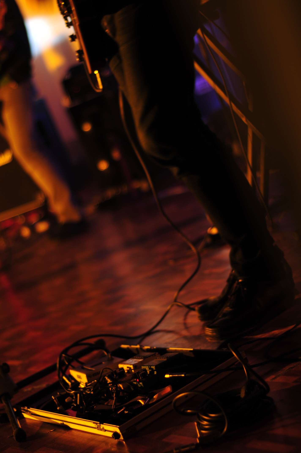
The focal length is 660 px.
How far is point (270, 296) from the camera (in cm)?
215.7
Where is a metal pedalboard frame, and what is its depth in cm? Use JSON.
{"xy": [142, 415], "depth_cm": 181.1}
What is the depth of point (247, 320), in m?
2.13
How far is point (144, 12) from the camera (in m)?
2.07
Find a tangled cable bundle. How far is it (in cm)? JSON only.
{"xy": [229, 406], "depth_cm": 169.3}
